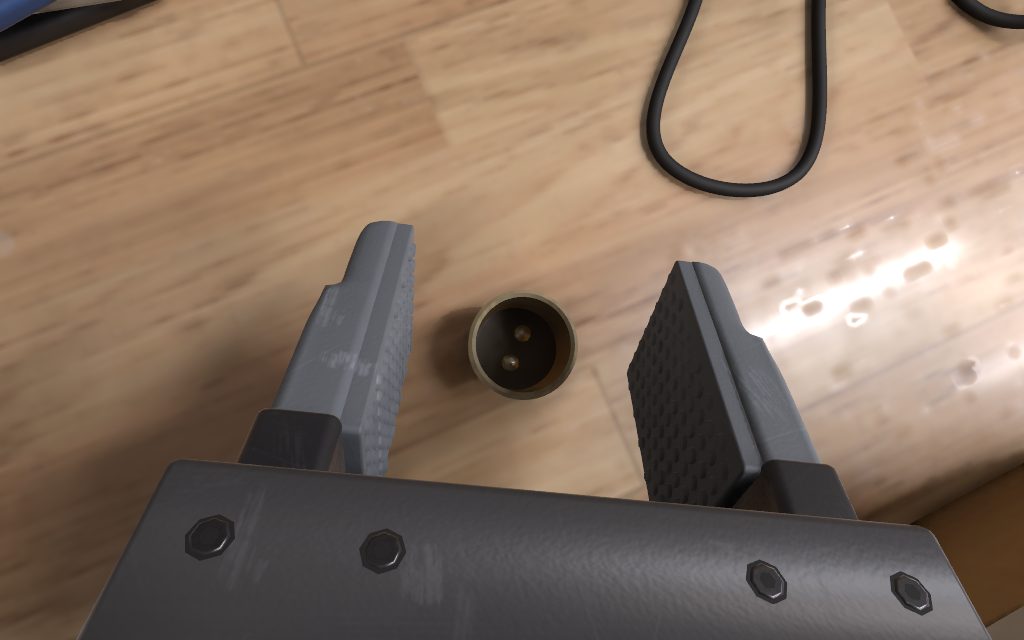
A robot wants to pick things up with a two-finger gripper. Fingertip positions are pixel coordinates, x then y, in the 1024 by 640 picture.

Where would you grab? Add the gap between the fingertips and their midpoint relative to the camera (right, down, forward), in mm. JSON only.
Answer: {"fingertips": [[476, 272], [557, 424]], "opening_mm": 53, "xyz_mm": [2, 9, 173]}

